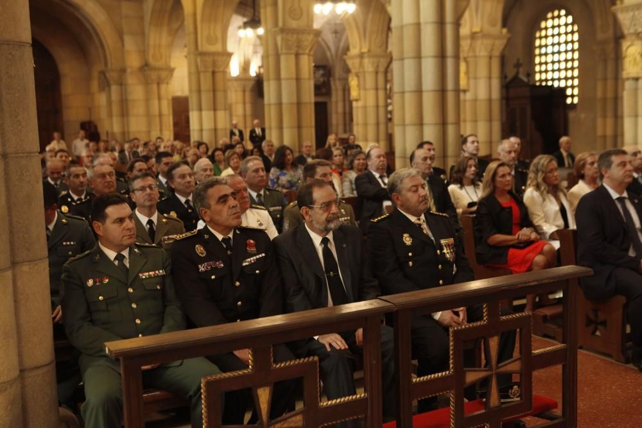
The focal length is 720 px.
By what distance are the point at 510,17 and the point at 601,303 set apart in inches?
720

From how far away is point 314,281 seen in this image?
4.02 m

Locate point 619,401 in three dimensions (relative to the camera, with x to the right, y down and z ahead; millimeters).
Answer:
(1768, 1109, 4258)

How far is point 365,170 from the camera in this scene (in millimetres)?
8461

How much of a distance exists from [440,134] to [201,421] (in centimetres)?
623

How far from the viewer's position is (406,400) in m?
2.92

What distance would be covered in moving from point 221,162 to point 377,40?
35.2 ft

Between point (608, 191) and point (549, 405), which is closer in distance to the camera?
point (549, 405)

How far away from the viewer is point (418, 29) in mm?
8703

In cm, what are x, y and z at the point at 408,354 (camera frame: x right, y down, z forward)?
(36, 58, 296)

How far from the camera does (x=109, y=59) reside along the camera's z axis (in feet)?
68.6

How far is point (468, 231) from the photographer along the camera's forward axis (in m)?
6.01

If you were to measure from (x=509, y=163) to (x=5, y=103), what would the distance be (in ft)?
20.6

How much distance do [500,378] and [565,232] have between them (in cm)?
196

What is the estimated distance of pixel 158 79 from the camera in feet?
68.8

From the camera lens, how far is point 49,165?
8.18 meters

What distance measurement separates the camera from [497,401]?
312cm

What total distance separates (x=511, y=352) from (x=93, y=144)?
16564 millimetres

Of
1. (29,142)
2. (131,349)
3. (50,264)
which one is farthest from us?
(50,264)

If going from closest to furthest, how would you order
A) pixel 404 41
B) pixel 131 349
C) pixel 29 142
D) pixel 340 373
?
pixel 131 349 → pixel 29 142 → pixel 340 373 → pixel 404 41

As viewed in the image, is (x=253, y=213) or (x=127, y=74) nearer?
(x=253, y=213)

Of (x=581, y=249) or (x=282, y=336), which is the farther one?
(x=581, y=249)

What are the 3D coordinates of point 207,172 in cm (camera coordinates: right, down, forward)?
(-115, -42, 728)
